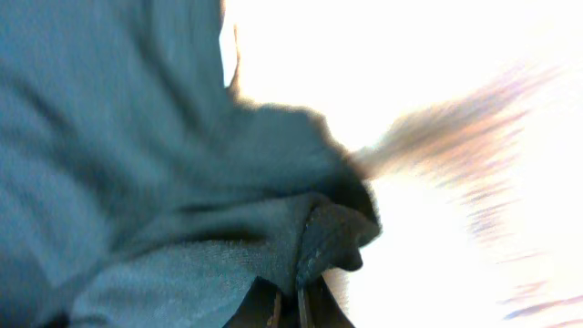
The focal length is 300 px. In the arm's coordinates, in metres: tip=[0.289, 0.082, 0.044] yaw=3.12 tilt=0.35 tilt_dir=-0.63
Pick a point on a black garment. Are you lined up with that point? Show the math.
Black garment: pixel (180, 196)
Where the gripper would land: (320, 211)
Gap right in the image ~ -0.077 m
Gap up in the image ~ 0.000 m
Image right, in the arm's axes = (cos(yaw), sin(yaw)) = (cos(3.12), sin(3.12)) = (-1.000, 0.022)
Image up, in the arm's axes = (-sin(yaw), cos(yaw)) = (-0.022, -1.000)
Move = gap right * image right + gap up * image up = -0.077 * (-1.000, 0.022) + 0.000 * (-0.022, -1.000) = (0.077, -0.002) m
Goal = tip + move = (0.289, 0.082) + (0.077, -0.002) = (0.366, 0.080) m
Distance to move = sqrt(0.077**2 + (-0.002)**2) = 0.077 m
Lined up (within 0.02 m)? 0.077 >= 0.02, so no
